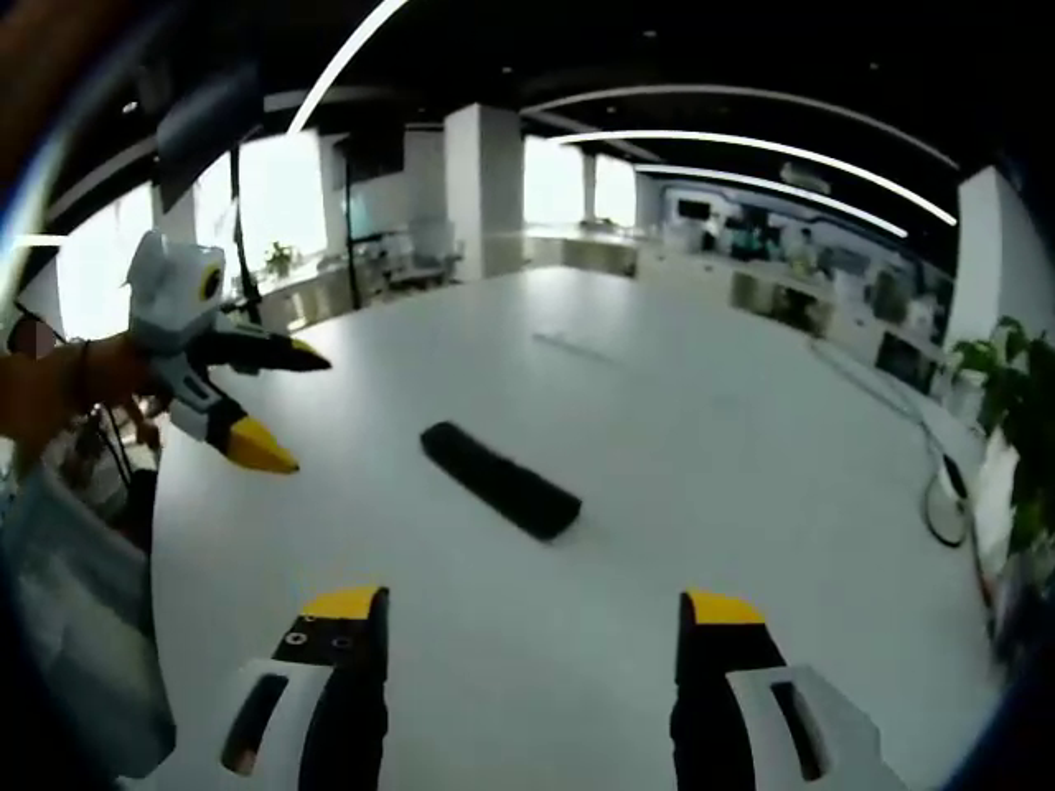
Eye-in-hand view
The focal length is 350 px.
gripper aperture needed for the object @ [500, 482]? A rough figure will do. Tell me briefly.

Looks like 4 cm.

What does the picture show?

A wide-angle view shows a gripper's jaws over a white table with a long dark object on it, a second gripper on the left, and a bright-windowed office behind.

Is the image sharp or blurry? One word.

Blurry

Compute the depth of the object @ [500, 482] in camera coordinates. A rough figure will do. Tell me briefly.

Estimated at 25 cm.

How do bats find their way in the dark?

Many bats use echolocation, making calls and listening for the echoes.

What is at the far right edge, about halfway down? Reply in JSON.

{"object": "green leafy plant"}

